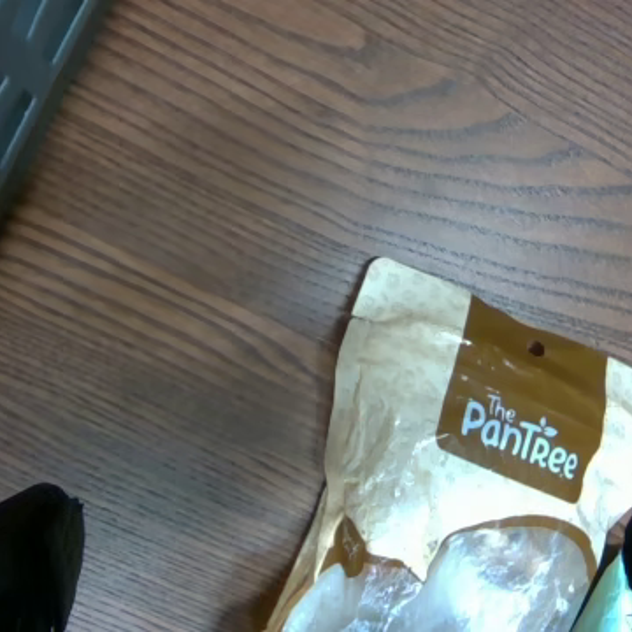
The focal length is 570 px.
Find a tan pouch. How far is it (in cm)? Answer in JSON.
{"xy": [502, 432], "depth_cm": 21.6}
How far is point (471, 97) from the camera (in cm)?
23.4
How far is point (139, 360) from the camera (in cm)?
23.0
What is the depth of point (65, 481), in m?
0.232
